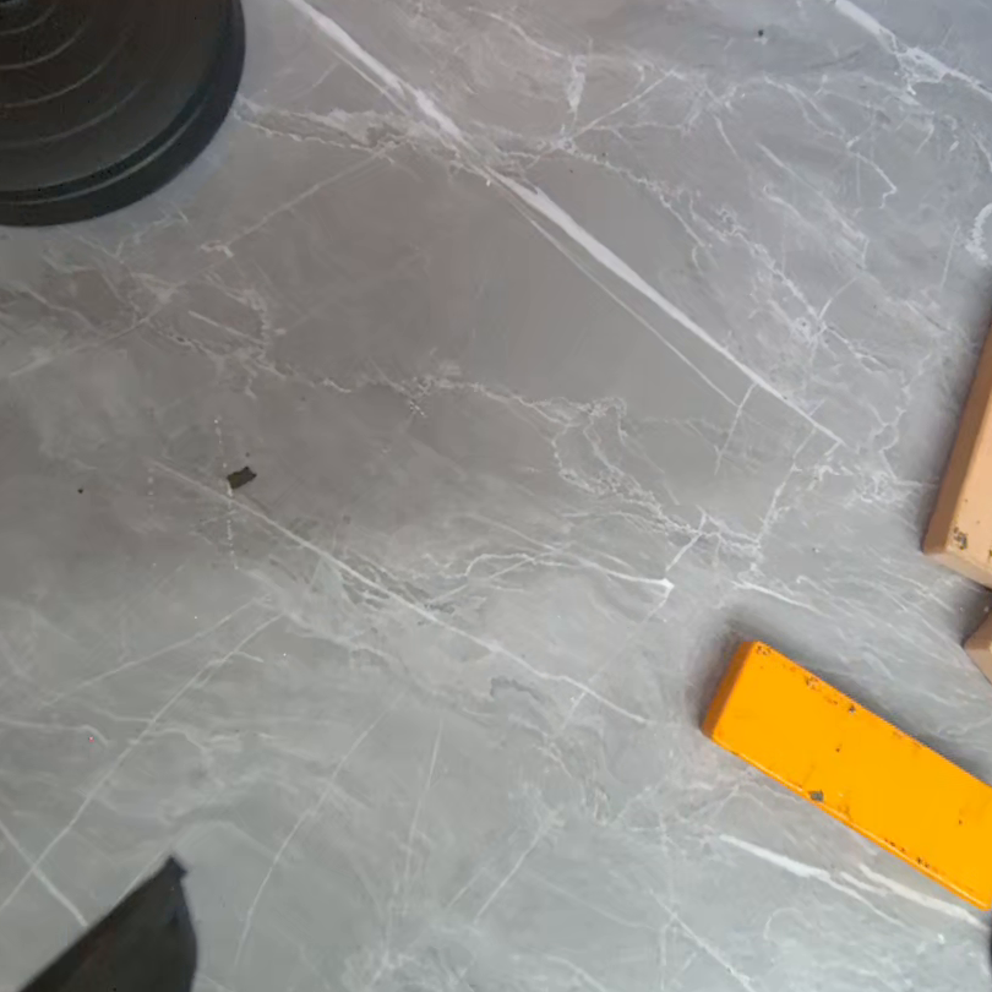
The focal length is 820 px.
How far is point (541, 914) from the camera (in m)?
0.215
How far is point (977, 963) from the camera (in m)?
0.228
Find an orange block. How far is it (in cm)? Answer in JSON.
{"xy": [862, 767], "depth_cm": 22.1}
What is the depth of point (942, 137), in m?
0.283
